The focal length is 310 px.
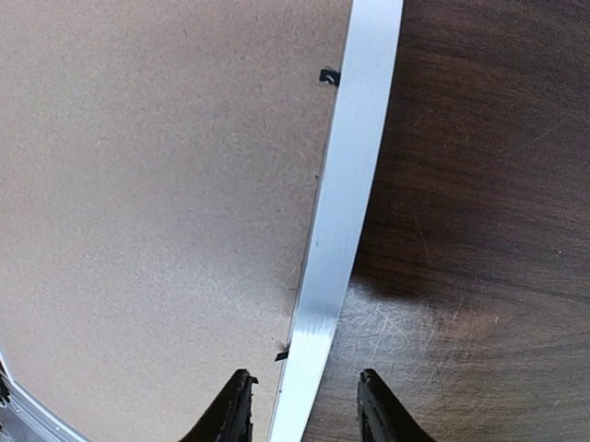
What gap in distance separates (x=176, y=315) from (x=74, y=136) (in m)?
0.099

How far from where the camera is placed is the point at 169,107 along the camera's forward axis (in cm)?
10.5

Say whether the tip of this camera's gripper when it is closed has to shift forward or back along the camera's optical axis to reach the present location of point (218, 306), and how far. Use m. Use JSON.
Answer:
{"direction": "forward", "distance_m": 0.031}

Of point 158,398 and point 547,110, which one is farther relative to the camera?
point 158,398

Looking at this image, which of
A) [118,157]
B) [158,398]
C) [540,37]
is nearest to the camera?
[540,37]

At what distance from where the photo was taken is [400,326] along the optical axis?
0.118m

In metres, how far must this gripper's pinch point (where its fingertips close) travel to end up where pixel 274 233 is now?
0.054

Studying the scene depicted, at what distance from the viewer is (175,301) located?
0.418ft

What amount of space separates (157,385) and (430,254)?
0.159 meters

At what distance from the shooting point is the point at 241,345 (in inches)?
4.98

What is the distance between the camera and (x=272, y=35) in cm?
9.2

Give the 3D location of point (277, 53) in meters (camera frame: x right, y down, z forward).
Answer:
(-0.007, -0.055, 0.094)

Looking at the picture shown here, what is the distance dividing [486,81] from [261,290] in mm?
113

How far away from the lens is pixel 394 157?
10.3 cm

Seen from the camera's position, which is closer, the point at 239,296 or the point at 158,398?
the point at 239,296

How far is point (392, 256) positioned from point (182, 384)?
0.412 ft

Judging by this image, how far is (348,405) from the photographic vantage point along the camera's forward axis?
13.5 cm

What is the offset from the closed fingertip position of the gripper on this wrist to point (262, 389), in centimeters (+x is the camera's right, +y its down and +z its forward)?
(-1.9, 2.6, 3.9)

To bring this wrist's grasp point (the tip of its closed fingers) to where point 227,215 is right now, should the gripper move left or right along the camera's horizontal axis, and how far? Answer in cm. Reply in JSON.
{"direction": "left", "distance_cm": 2.8}

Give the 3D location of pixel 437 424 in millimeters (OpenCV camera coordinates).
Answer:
(72, 107, 128)

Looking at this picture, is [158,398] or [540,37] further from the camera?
[158,398]

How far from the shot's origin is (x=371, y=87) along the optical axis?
0.085 meters

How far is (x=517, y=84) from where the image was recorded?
8.5 centimetres

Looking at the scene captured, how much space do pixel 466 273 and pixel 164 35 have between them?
0.485 feet

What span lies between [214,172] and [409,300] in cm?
8.8

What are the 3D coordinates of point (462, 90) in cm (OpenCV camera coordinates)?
(5.6, -4.4, 9.1)

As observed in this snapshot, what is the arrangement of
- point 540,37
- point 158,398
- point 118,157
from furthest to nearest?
point 158,398, point 118,157, point 540,37
